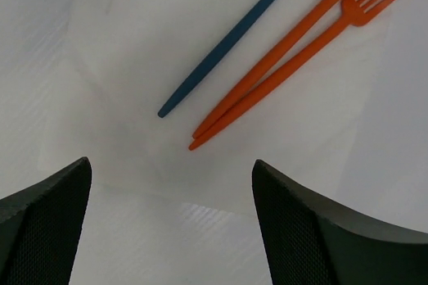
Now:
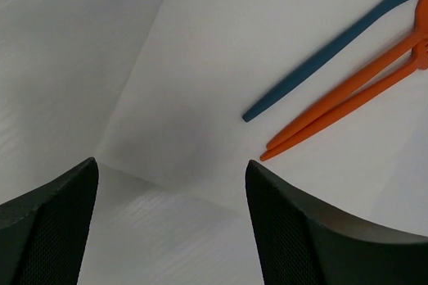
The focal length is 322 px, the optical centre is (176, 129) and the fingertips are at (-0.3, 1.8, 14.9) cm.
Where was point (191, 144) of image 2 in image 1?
[118, 146]
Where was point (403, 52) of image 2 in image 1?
[324, 13]
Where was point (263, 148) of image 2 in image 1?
[190, 139]
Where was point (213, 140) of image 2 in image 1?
[136, 139]
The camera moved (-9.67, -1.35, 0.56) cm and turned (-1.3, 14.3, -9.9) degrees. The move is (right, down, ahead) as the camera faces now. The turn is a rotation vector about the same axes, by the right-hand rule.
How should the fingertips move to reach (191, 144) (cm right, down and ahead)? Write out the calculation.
In image 1: (118, 146)
Lens distortion: small
Corrected for the turn = (118, 146) rotated by (1.3, -14.3, 9.9) degrees = (28, 121)
Parallax in x = 28 - 191 = -163 px
Pixels from centre = 28 - 176 = -148 px
Depth = (focal length * move right - pixels from centre * move ahead) / parallax = (322 * (-9.67) - (-148) * 0.56) / (-163) = (-3113.74 - (-82.88)) / (-163) = -3030.86 / (-163) = 18.6 cm
Right of the camera = (x - centre x) * depth / focal length = (191 - 176) * 18.6 / 322 = 0.9 cm
Down from the camera = (y - centre y) * depth / focal length = (144 - 129) * 18.6 / 322 = 0.9 cm
Offset = (right, down, depth) - fingertips = (0.9, 0.9, 18.6) - (-0.3, 1.8, 14.9) = (1.2, -0.9, 3.7) cm
Between the fingers? no
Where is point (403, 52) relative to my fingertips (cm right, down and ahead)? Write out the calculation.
In image 1: (324, 13)
Lens distortion: small
Corrected for the turn = (324, 13) rotated by (1.3, -14.3, 9.9) degrees = (252, 33)
Parallax in x = 252 - 403 = -151 px
Pixels from centre = 252 - 176 = 76 px
Depth = (focal length * move right - pixels from centre * move ahead) / parallax = (322 * (-9.67) - 76 * 0.56) / (-151) = (-3113.74 - 42.56) / (-151) = -3156.3 / (-151) = 20.9 cm
Right of the camera: about 15.0 cm
Down from the camera: about -5.1 cm
Offset = (right, down, depth) - fingertips = (15.0, -5.1, 20.9) - (-0.3, 1.8, 14.9) = (15.3, -6.9, 6.0) cm
Between the fingers? no
